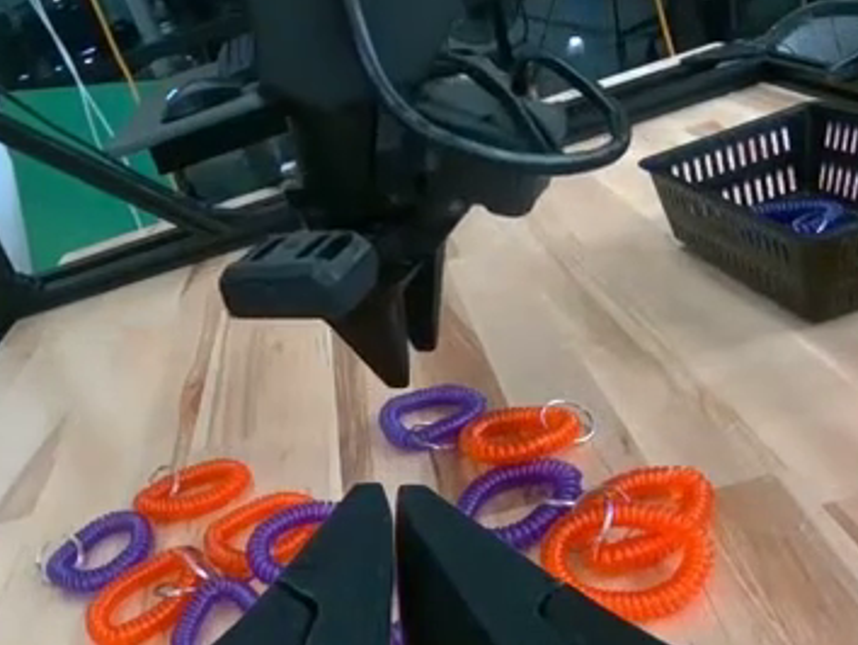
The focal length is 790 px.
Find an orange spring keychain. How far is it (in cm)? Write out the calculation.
Position in the image: (180, 498)
Opposite edges: (136, 510), (248, 473)
Apparent size = sqrt((248 - 136)^2 + (510 - 473)^2) = 118 px
Physical size: about 6.1 cm
Distance = focal length * physical size / apparent size = 790 * 6.1 / 118 = 40.8 cm
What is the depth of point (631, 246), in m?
0.494
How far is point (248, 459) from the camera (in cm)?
42.2
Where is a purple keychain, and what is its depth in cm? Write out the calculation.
Position in the image: (427, 437)
Opposite edges: (379, 418), (473, 418)
Apparent size = 473 - 379 = 94 px
Physical size: about 4.9 cm
Distance = focal length * physical size / apparent size = 790 * 4.9 / 94 = 41.2 cm
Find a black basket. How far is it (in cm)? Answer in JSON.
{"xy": [815, 156], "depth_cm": 45.6}
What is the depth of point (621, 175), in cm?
59.7
